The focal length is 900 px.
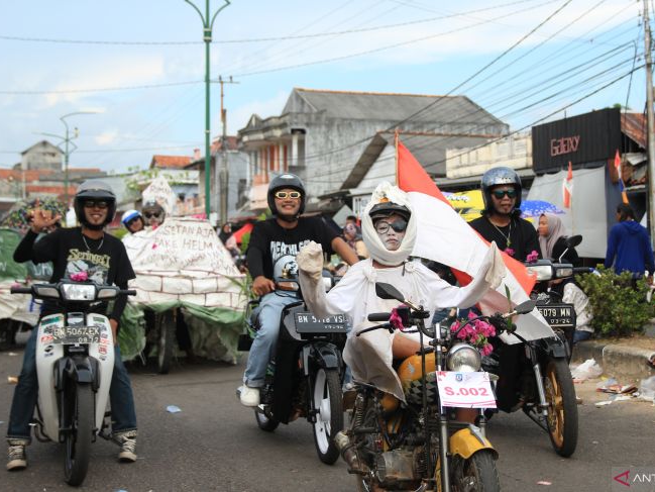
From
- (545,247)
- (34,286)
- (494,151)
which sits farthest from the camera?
(494,151)

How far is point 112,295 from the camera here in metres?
5.98

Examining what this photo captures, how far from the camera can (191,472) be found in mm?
5973

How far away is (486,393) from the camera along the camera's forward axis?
3944 millimetres

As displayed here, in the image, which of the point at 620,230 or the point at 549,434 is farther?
the point at 620,230

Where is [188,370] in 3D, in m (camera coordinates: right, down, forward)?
(-1.64, 1.46, 10.69)

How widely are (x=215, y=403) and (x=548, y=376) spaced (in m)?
3.38

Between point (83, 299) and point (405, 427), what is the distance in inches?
94.7

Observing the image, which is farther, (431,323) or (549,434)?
(549,434)

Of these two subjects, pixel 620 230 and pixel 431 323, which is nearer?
pixel 431 323

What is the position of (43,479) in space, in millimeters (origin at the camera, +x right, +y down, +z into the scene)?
(-1812, 1490, 5814)

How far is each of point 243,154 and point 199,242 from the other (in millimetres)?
54867

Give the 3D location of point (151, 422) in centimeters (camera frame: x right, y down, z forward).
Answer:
(-147, 148, 759)

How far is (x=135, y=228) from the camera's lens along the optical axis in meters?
11.9

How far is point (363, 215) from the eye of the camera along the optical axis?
4.93 metres

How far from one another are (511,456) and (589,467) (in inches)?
22.6

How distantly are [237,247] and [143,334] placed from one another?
1385 cm

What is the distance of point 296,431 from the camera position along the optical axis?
725 centimetres

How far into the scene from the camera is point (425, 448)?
14.1ft

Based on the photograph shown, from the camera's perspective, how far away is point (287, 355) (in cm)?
637

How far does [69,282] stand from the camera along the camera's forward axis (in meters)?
5.90

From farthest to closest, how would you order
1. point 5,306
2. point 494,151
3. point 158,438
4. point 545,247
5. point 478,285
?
point 494,151 > point 5,306 > point 545,247 > point 158,438 > point 478,285

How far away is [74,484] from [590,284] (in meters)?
6.21
